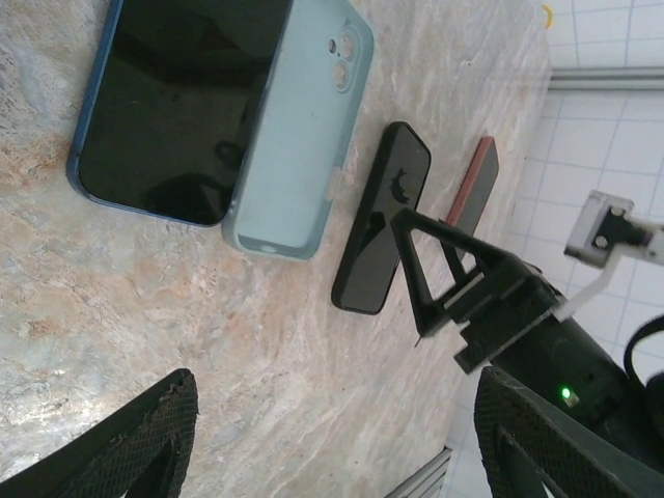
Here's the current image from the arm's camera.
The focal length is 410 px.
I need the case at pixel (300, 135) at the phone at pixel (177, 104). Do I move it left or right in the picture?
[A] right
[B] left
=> [B]
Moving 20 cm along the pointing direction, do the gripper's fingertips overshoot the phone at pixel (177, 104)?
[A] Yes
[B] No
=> [A]
